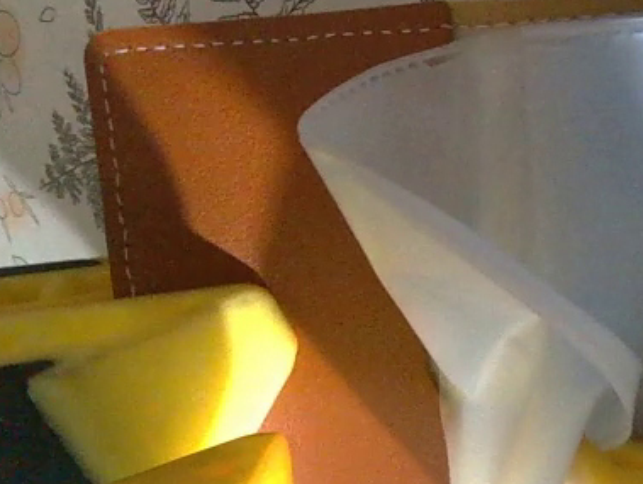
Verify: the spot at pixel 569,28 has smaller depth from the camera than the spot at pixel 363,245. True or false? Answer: true
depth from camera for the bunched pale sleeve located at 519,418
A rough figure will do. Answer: 9 cm
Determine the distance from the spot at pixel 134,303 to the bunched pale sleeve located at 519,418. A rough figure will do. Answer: 6 cm
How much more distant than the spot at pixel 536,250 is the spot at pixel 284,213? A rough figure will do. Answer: 2 cm
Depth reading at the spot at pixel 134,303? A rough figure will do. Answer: 11 cm
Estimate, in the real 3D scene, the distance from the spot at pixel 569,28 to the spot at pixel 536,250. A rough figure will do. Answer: 3 cm
